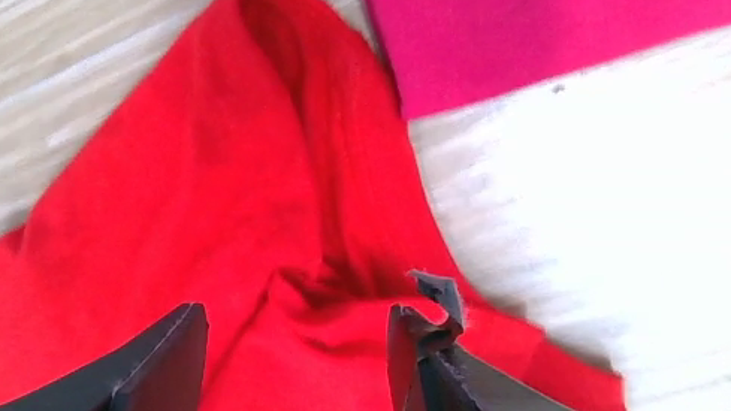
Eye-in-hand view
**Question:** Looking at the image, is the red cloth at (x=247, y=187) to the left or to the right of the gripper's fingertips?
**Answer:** left

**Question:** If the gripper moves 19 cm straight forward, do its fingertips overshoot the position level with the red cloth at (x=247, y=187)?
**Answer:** Yes.

